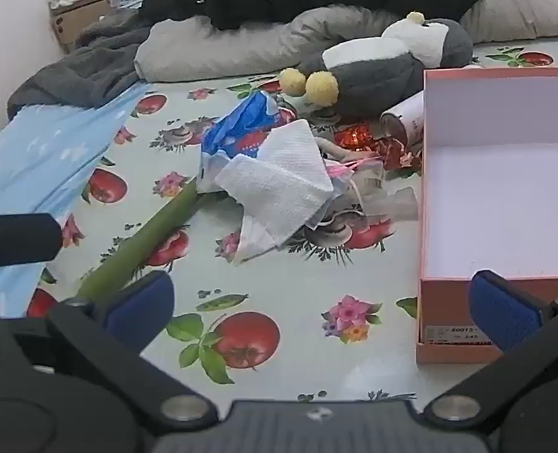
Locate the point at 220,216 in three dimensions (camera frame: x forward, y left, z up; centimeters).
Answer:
(61.3, 7.7, 1.2)

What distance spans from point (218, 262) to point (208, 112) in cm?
36.1

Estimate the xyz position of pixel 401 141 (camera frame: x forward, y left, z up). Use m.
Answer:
(0.608, -0.168, 0.115)

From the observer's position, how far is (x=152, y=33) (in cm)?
101.5

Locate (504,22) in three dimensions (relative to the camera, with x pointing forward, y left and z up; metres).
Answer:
(0.761, -0.439, 0.392)

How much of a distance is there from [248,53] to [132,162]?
0.334m

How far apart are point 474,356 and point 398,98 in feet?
1.342

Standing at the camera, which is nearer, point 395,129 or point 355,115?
point 395,129

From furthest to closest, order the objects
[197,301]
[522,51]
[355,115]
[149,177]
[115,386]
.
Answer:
[522,51]
[149,177]
[355,115]
[197,301]
[115,386]

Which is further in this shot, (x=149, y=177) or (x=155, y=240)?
(x=149, y=177)

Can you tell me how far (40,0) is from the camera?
169.2cm

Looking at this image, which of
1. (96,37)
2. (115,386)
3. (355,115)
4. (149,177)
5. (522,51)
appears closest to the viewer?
(115,386)

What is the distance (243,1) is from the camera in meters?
0.886

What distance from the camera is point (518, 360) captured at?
71mm

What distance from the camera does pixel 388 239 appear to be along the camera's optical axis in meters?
0.517

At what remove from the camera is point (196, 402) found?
6.6cm

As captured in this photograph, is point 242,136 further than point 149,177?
No

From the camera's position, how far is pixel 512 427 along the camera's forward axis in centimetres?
5.5

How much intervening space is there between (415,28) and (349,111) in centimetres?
18.8

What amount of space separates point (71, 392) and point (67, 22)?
2.205 metres

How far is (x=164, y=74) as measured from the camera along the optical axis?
0.937m

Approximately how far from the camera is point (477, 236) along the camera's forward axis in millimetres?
477

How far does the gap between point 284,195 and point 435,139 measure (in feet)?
0.766
